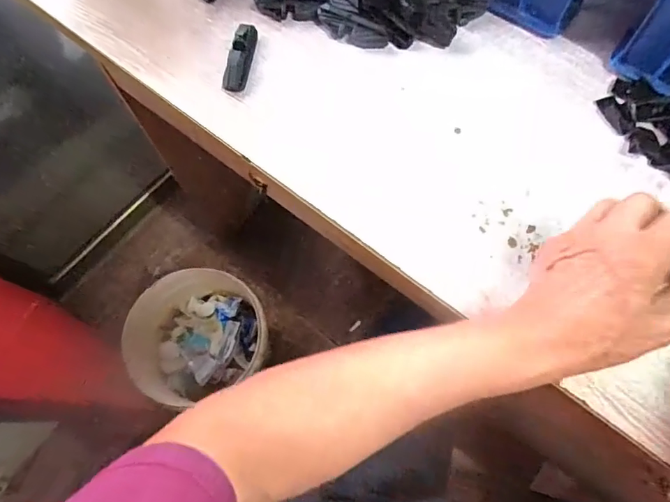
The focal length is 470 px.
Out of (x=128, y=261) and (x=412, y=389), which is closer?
(x=412, y=389)

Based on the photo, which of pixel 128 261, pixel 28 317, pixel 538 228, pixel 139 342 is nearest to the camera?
pixel 538 228

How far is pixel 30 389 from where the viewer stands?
1139 millimetres

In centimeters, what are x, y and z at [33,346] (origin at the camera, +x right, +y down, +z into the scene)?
(-73.3, 23.1, 113.6)

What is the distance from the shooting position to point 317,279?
3.789 feet

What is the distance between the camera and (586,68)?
0.442 meters

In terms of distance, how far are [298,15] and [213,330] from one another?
0.752m

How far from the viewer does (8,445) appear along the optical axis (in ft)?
1.771

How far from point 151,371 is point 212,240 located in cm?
34.7

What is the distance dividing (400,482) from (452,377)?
10.38 inches

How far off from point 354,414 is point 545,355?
0.125 meters

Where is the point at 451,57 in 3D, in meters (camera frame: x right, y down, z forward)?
(0.112, -0.186, 0.448)

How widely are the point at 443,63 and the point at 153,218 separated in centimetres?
98.3

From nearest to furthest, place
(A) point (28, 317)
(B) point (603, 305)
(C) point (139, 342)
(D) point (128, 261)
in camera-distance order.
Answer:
(B) point (603, 305) → (C) point (139, 342) → (A) point (28, 317) → (D) point (128, 261)

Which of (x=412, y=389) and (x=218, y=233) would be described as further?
(x=218, y=233)

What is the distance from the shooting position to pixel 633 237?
0.287 metres

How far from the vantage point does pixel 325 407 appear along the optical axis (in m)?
0.300

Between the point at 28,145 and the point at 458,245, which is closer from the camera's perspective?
the point at 458,245

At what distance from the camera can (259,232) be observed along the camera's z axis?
45.88 inches

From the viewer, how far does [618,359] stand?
0.283 meters

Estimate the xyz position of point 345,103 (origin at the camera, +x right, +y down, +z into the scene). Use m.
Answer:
(0.010, -0.140, 0.444)

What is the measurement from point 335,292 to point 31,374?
0.766m

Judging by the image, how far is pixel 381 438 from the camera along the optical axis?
0.316 meters
